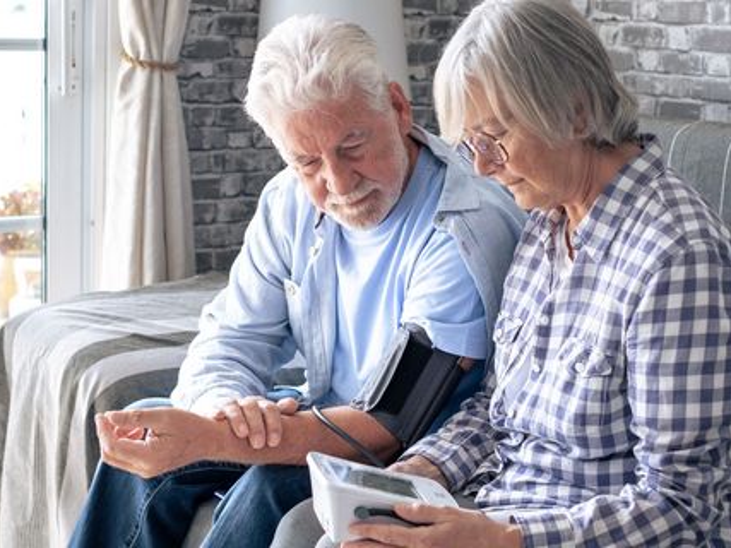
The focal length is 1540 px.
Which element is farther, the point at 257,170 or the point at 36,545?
the point at 257,170

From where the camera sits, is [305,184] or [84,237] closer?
[305,184]

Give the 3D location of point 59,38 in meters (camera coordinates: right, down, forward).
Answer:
(-0.67, -0.51, 3.32)

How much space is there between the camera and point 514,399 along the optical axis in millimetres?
1906

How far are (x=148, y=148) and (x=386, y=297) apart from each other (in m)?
1.25

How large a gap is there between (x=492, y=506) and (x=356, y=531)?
0.84 feet

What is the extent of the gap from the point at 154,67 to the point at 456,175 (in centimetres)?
133

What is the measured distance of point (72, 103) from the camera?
3.37 m

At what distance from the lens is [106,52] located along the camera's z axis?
3.37 meters

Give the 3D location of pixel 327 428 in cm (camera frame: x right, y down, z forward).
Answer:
(-5, 21, 207)

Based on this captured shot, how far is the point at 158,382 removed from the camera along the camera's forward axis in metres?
2.56

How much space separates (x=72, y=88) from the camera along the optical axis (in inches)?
132

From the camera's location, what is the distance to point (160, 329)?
282 cm

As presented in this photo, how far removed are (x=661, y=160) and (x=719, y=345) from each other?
268 mm

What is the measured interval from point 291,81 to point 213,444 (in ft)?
1.64

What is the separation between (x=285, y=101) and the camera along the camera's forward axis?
6.87 feet

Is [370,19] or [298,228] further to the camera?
[370,19]

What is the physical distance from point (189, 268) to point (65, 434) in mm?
824

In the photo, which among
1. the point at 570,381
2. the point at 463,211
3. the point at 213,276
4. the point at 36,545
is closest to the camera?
the point at 570,381

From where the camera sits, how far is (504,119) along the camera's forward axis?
1783mm

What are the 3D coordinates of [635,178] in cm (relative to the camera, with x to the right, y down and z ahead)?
(31, -11, 179)

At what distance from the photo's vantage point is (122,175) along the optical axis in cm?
330

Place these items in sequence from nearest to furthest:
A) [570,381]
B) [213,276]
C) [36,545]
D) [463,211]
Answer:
[570,381] < [463,211] < [36,545] < [213,276]
